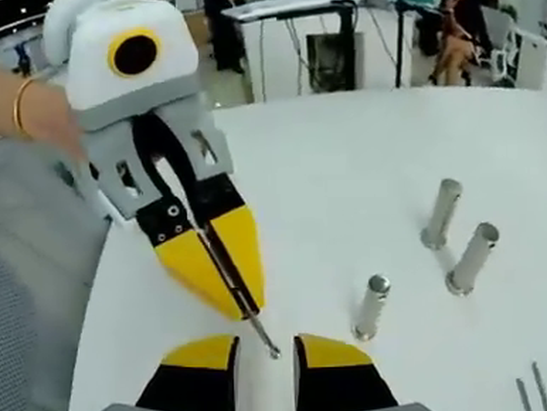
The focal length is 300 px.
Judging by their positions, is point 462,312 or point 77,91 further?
point 462,312

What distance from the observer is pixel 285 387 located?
17.2cm

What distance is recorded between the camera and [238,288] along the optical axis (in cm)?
12.8

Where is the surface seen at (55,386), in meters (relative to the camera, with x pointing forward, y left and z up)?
(0.196, 0.208, -0.180)

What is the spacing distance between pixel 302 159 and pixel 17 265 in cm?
34.2

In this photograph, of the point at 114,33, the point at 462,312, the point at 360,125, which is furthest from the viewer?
the point at 360,125

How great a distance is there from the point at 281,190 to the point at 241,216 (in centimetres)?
19.1

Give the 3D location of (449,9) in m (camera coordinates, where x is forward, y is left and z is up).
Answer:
(1.569, -1.330, 1.418)

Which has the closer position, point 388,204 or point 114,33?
point 114,33

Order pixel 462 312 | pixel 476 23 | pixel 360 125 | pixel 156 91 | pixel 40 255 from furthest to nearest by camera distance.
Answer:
1. pixel 476 23
2. pixel 360 125
3. pixel 40 255
4. pixel 462 312
5. pixel 156 91

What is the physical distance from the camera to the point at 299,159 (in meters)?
0.368

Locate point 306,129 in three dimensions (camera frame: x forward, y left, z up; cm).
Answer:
(42.7, -4.9, 11.0)

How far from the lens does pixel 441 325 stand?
0.188 meters

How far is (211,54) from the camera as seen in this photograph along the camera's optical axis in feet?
12.863

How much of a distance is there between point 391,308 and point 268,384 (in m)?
0.106

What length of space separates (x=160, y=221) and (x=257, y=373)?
126mm

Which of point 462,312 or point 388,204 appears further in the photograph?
point 388,204

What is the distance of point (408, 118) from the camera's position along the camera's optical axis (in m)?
0.432

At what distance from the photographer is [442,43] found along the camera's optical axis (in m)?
1.753

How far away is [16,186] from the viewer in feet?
0.731

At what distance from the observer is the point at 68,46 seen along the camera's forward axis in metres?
0.119

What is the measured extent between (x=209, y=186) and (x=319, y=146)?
269 millimetres

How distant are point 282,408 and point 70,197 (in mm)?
305
